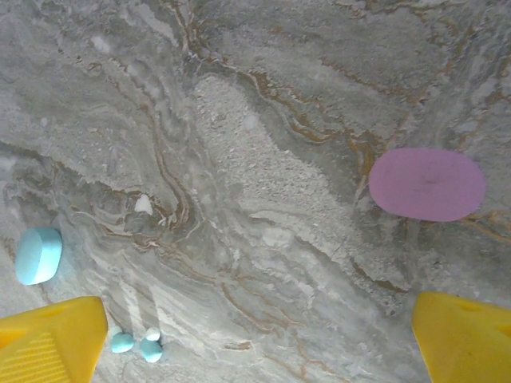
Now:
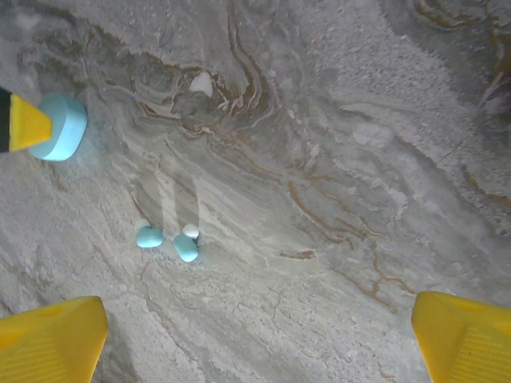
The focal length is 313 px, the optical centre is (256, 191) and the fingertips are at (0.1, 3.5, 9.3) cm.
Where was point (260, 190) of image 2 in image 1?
[201, 292]
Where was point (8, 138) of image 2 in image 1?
out of view
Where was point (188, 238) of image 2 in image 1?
[150, 341]
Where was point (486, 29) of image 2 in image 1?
[346, 140]
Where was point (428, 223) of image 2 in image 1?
[333, 309]
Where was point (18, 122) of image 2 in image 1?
out of view
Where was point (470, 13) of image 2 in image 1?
[332, 128]
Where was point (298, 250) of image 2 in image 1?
[238, 342]
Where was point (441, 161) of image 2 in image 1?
[333, 255]
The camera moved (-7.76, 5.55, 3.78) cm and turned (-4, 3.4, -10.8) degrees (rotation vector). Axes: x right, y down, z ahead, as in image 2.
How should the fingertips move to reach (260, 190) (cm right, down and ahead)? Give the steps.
Match in image 1: (201, 292)
Lens distortion: small
With the camera's turn undone = (201, 292) rotated by (4, -3.4, 10.8) degrees = (167, 256)
Parallax in x = 167 - 260 = -93 px
Pixels from centre = 167 - 256 = -89 px
Depth = (focal length × move right - pixels from centre × move ahead) / parallax = (313 × (-7.76) - (-89) × 3.78) / (-93) = (-2428.88 - (-336.42)) / (-93) = -2092.46 / (-93) = 22.5 cm
Right of the camera = (x - centre x) × depth / focal length = (260 - 256) × 22.5 / 313 = 0.3 cm
Down from the camera = (y - centre y) × depth / focal length = (190 - 191) × 22.5 / 313 = -0.1 cm
From the fingertips = (right, down, depth) - fingertips = (0.3, -0.1, 22.5) - (0.1, 3.5, 9.3) = (0.2, -3.6, 13.2) cm
Would the fingertips close on that exact spot? no
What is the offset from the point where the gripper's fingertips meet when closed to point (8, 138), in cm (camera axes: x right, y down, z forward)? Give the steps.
Match in image 1: out of view, so can't triangulate
Depth ≈ 18.8 cm
Right of the camera ≈ -15.1 cm
Down from the camera ≈ -3.3 cm
From the fingertips = (right, down, depth) - fingertips = (-15.1, -3.3, 18.8) - (0.1, 3.5, 9.3) = (-15.2, -6.8, 9.5) cm
Would the fingertips close on that exact spot? no
